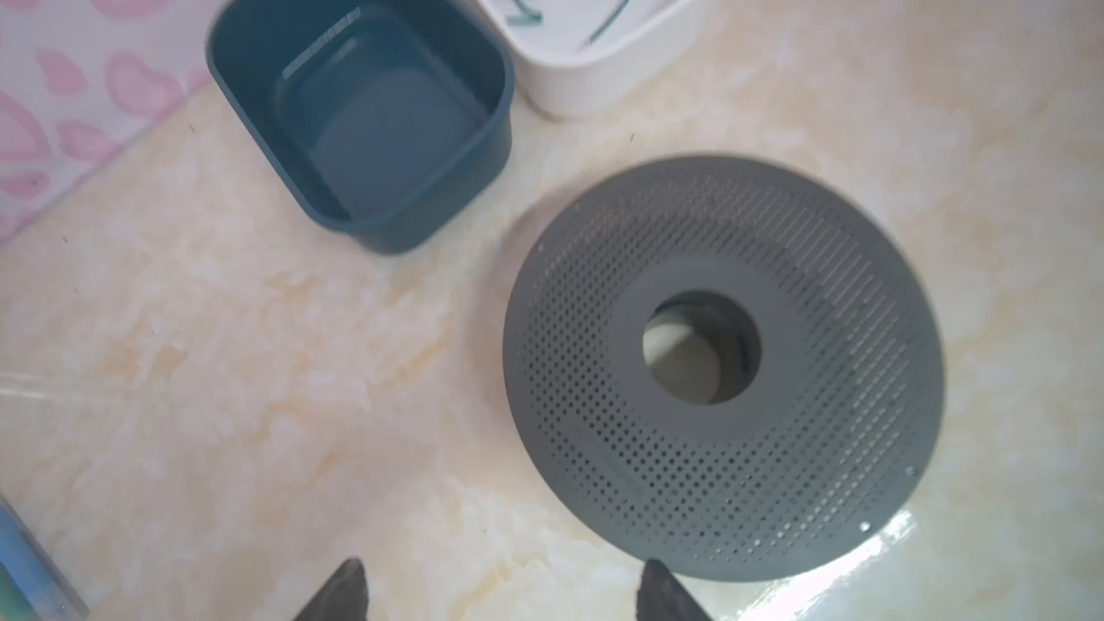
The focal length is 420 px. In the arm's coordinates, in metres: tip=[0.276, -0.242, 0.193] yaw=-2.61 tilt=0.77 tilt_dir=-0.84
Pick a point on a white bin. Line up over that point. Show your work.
White bin: at (616, 77)
Spot straight below the gripper: (548, 515)
Gap right in the image ≈ 0.059 m
Gap up in the image ≈ 0.262 m
Image right, in the arm's axes = (cos(yaw), sin(yaw)) = (cos(-2.61), sin(-2.61)) = (-0.862, -0.507)
Image up, in the arm's axes = (-sin(yaw), cos(yaw)) = (0.507, -0.862)
Move = gap right × image right + gap up × image up = 0.059 × (-0.862, -0.507) + 0.262 × (0.507, -0.862) = (0.082, -0.256) m
Goal = tip + move = (0.276, -0.242) + (0.082, -0.256) = (0.358, -0.498) m
Length of the move = √(0.082² + (-0.256)²) = 0.269 m
Lined up before the move (within 0.02 m)? 0.269 ≥ 0.02, so no
